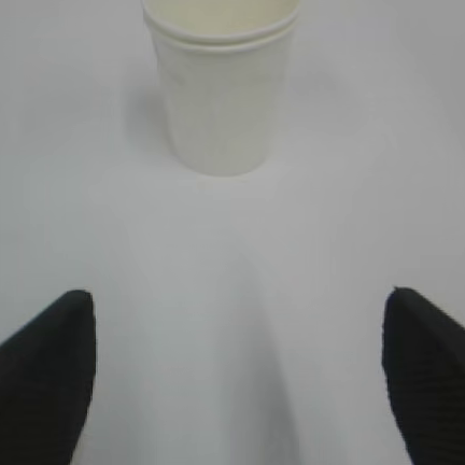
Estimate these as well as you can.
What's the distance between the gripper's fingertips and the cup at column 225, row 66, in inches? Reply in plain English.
I estimate 4.8 inches.
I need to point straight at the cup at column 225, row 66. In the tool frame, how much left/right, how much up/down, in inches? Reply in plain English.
Move the gripper 0.2 inches left and 1.7 inches up.
